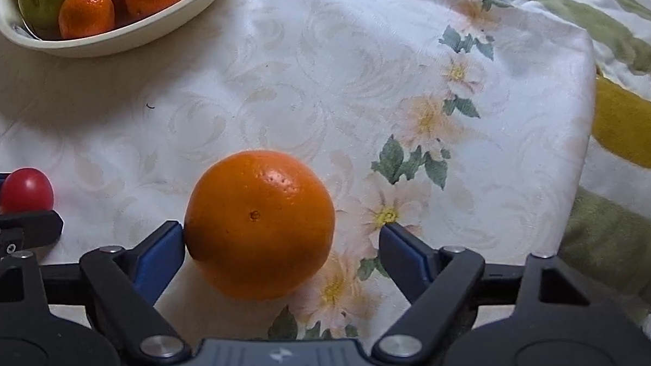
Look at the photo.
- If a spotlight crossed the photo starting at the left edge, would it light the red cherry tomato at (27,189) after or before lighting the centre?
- before
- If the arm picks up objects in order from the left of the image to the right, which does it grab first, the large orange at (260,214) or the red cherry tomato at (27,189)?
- the red cherry tomato
